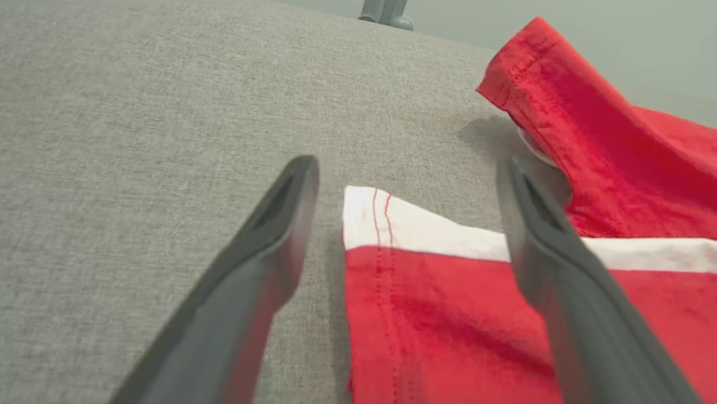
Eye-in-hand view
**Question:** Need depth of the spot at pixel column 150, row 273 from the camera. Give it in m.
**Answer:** Roughly 0.168 m from the viewpoint.

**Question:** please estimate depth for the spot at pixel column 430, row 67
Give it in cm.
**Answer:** I'd estimate 33.0 cm.

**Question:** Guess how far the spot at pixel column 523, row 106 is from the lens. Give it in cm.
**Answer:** The spot at pixel column 523, row 106 sits about 22.6 cm away.

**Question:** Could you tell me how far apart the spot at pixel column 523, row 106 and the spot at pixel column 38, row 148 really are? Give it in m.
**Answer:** They're about 0.222 m apart.

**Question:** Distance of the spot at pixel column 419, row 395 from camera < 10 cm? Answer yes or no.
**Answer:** No

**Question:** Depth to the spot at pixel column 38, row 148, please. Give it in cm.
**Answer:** The camera is 19.1 cm from the spot at pixel column 38, row 148.

